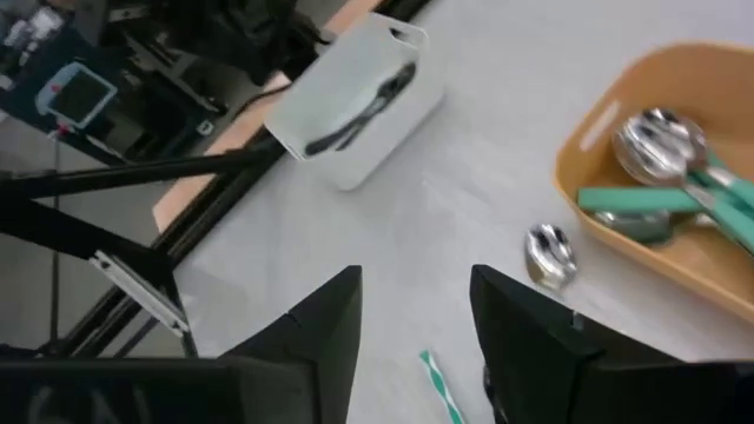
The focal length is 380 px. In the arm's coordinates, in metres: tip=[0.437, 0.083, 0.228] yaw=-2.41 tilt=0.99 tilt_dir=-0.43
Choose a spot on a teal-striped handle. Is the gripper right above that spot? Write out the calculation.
Teal-striped handle: pixel (436, 376)
Going straight down, the gripper lands at: (554, 369)
Error right in the image ~ -0.089 m
Error up in the image ~ -0.001 m
Image right, in the arm's axes = (cos(yaw), sin(yaw)) = (cos(-2.41), sin(-2.41)) = (-0.744, -0.668)
Image up, in the arm's axes = (-sin(yaw), cos(yaw)) = (0.668, -0.744)
Move = error right * image right + error up * image up = -0.089 * (-0.744, -0.668) + (-0.001) * (0.668, -0.744) = (0.066, 0.060) m
Goal = tip + move = (0.437, 0.083) + (0.066, 0.060) = (0.503, 0.143) m
Distance to move = sqrt(0.066**2 + 0.060**2) = 0.089 m
Lined up (within 0.02 m)? 0.089 >= 0.02, so no
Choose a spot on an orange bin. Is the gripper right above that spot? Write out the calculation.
Orange bin: pixel (692, 78)
Going straight down, the gripper lands at: (554, 369)
Error right in the image ~ 0.140 m
Error up in the image ~ 0.181 m
Image right, in the arm's axes = (cos(yaw), sin(yaw)) = (cos(-2.41), sin(-2.41)) = (-0.744, -0.668)
Image up, in the arm's axes = (-sin(yaw), cos(yaw)) = (0.668, -0.744)
Move = error right * image right + error up * image up = 0.140 * (-0.744, -0.668) + 0.181 * (0.668, -0.744) = (0.017, -0.228) m
Goal = tip + move = (0.437, 0.083) + (0.017, -0.228) = (0.454, -0.145) m
Distance to move = sqrt(0.017**2 + (-0.228)**2) = 0.229 m
Lined up (within 0.02 m)? 0.229 >= 0.02, so no
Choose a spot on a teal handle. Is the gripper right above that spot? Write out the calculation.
Teal handle: pixel (632, 199)
Going straight down, the gripper lands at: (554, 369)
Error right in the image ~ 0.082 m
Error up in the image ~ 0.109 m
Image right, in the arm's axes = (cos(yaw), sin(yaw)) = (cos(-2.41), sin(-2.41)) = (-0.744, -0.668)
Image up, in the arm's axes = (-sin(yaw), cos(yaw)) = (0.668, -0.744)
Move = error right * image right + error up * image up = 0.082 * (-0.744, -0.668) + 0.109 * (0.668, -0.744) = (0.012, -0.136) m
Goal = tip + move = (0.437, 0.083) + (0.012, -0.136) = (0.449, -0.053) m
Distance to move = sqrt(0.012**2 + (-0.136)**2) = 0.137 m
Lined up (within 0.02 m)? 0.137 >= 0.02, so no
